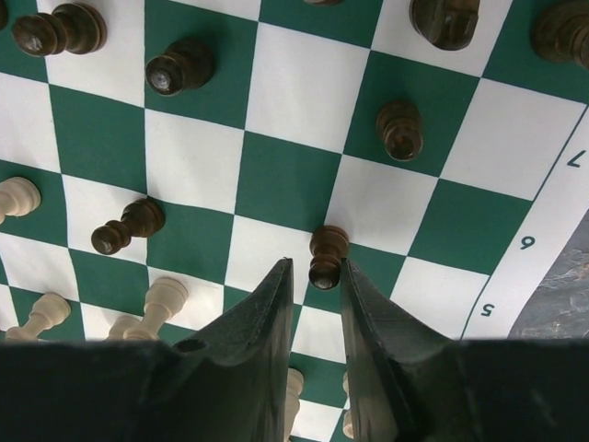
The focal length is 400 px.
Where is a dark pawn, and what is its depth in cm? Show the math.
Position in the image: (69, 29)
Edges: (12, 31), (106, 27)
Size in the image = √((106 − 12)² + (31 − 27)²) = 94 px
True size ≈ 2.7 cm
Distance = focal length × true size / size in the image = 400 × 2.7 / 94 = 11.5 cm
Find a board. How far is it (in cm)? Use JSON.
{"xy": [261, 163], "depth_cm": 15.2}
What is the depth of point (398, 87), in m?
0.13
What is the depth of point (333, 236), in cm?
15.8
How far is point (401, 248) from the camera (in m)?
0.17
